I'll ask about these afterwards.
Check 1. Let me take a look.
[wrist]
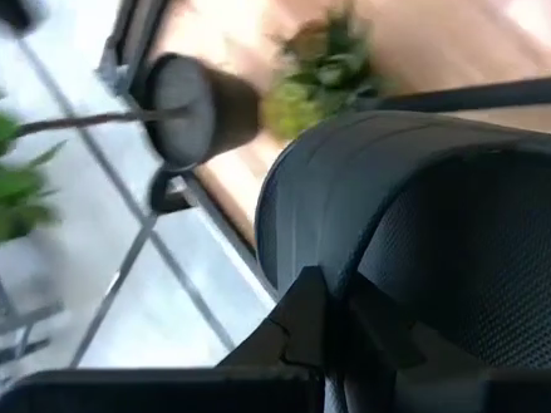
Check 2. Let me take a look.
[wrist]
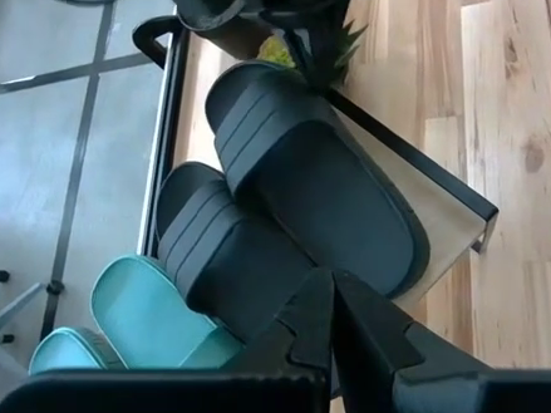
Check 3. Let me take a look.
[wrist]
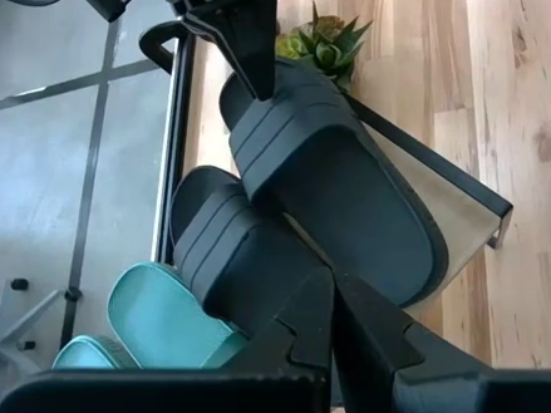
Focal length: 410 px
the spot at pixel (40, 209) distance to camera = 2.3 m
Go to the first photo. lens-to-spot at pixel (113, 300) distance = 2.8 m
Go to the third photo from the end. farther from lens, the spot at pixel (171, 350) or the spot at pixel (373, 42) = the spot at pixel (171, 350)
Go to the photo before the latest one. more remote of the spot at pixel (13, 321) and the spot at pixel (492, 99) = the spot at pixel (13, 321)
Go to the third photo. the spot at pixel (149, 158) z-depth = 2.0 m
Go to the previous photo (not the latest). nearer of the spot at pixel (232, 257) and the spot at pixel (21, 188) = the spot at pixel (232, 257)
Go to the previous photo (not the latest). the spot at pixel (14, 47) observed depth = 2.7 m
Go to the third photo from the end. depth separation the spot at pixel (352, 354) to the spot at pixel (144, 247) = 2.3 m
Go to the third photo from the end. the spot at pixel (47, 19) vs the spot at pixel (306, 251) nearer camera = the spot at pixel (306, 251)
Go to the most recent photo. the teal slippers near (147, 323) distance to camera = 0.4 m
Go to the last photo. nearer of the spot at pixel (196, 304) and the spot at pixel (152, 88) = the spot at pixel (196, 304)
